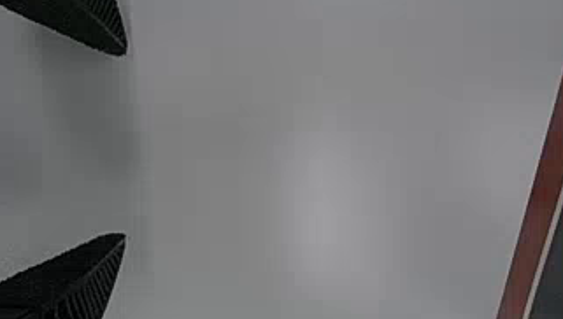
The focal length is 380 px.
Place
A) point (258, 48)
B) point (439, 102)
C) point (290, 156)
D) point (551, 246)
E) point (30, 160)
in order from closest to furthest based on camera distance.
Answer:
1. point (30, 160)
2. point (258, 48)
3. point (290, 156)
4. point (439, 102)
5. point (551, 246)

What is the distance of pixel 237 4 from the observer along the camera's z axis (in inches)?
7.94

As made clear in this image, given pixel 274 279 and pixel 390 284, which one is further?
pixel 390 284

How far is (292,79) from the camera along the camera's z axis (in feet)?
0.78

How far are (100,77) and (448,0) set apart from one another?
9.97 inches

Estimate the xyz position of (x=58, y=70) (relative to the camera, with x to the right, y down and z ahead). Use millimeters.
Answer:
(-102, -40, 169)

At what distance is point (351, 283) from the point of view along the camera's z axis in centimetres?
33.8

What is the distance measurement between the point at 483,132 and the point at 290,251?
23.0cm

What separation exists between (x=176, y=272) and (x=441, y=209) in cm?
26.2

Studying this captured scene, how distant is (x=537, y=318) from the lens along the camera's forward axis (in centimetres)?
309.1

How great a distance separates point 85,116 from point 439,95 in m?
0.27

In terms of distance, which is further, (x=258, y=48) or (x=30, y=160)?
(x=258, y=48)

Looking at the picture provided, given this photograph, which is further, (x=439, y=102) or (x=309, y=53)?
(x=439, y=102)

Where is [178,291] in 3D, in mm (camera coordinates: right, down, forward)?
(-66, 85, 244)

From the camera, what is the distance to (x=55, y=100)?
0.564 ft

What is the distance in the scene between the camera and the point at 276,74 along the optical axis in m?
0.23

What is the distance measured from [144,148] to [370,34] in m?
0.17

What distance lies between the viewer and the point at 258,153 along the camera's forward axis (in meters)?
0.24

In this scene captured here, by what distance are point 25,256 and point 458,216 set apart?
1.231ft

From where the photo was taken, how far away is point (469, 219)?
0.41 m

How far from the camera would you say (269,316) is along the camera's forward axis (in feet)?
0.97

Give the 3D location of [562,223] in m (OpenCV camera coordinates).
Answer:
(2.013, 0.458, 2.762)

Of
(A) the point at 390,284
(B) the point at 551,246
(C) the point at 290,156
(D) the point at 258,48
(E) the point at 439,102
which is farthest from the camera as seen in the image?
(B) the point at 551,246
